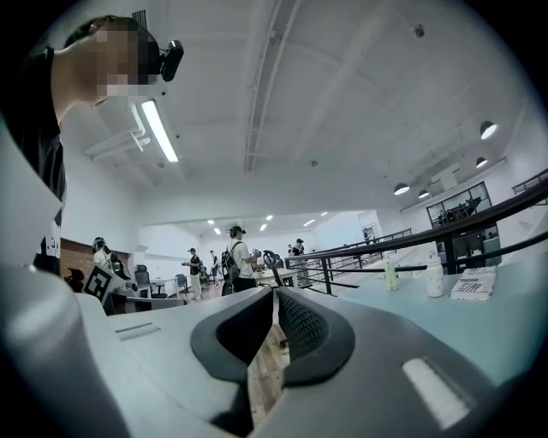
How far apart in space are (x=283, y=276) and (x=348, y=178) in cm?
420.3

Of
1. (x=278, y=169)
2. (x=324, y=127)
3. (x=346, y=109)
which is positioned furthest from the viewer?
(x=278, y=169)

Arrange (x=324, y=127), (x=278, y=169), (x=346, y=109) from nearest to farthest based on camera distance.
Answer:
(x=346, y=109), (x=324, y=127), (x=278, y=169)

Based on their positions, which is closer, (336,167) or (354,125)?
(354,125)

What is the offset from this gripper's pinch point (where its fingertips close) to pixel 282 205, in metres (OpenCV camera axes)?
(0.249, -0.524, 3.472)

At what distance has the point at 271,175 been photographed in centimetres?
360.8

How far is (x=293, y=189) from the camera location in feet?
12.158

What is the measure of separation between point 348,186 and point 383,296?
4551 millimetres

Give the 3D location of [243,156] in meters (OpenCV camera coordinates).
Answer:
(-0.762, -1.630, 2.959)

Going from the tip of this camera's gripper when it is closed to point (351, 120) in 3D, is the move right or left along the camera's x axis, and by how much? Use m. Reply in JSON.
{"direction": "right", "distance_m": 1.790}

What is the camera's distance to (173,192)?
2.885 m

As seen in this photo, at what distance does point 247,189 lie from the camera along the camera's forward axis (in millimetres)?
3392

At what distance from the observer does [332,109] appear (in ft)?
6.643

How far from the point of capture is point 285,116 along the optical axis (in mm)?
2200

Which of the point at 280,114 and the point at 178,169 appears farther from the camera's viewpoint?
the point at 178,169

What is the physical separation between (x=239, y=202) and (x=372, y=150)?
433.1 cm

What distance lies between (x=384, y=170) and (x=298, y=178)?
11.329 feet

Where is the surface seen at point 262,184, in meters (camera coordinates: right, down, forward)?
(-0.331, -1.065, 3.499)

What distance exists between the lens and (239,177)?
133.45 inches

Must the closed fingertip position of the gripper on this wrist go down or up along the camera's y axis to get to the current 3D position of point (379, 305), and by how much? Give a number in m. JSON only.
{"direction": "down", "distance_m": 0.338}

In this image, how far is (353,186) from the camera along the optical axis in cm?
425.9

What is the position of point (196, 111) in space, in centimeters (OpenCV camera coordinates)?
(-136.5, -195.1, 164.5)

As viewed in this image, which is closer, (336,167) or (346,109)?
(346,109)

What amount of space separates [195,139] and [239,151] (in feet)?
3.316

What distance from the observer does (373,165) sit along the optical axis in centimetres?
368.7

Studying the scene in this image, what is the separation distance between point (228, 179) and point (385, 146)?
4.872 m

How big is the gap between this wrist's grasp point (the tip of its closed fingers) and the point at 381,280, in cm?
107.9
